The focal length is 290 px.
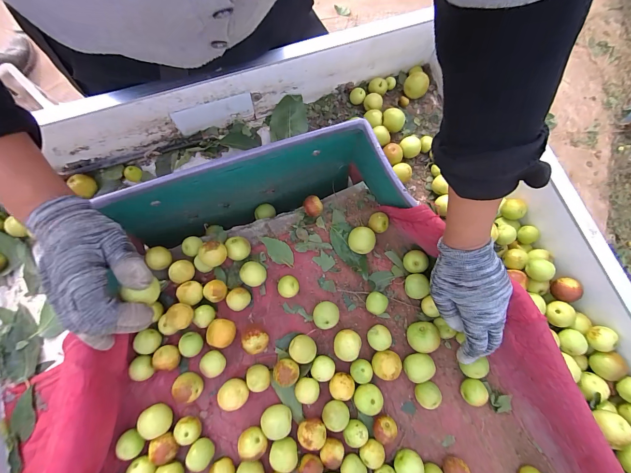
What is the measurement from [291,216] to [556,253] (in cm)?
37.0

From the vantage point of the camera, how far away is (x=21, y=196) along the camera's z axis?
0.258 m

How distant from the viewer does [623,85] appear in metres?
1.372

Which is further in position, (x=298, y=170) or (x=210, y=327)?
(x=298, y=170)

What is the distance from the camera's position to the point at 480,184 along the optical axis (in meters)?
0.263

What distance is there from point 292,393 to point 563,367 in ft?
1.049

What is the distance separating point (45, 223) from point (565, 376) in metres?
0.547

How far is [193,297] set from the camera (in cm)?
38.9

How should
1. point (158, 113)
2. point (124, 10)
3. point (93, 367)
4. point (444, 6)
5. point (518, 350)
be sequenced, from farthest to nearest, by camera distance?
point (158, 113) → point (518, 350) → point (93, 367) → point (444, 6) → point (124, 10)

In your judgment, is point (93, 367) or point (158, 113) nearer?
point (93, 367)

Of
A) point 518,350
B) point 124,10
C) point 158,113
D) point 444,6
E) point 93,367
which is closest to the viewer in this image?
point 124,10

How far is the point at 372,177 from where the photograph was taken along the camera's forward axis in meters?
0.442

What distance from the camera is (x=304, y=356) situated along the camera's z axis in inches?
14.69

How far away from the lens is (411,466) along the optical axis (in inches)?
13.72

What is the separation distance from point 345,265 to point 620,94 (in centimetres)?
183.0

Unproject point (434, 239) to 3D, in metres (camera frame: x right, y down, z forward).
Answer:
(0.153, 0.004, 0.375)

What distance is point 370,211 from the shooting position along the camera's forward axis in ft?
1.486

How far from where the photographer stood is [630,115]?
1.272 meters

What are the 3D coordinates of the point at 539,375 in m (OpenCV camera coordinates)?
(0.260, 0.162, 0.340)

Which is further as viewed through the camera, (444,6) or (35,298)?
(35,298)

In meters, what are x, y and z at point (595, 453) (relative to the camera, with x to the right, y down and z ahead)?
(0.294, 0.229, 0.308)

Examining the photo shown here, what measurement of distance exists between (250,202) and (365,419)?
0.366m

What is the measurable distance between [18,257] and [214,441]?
0.380 meters
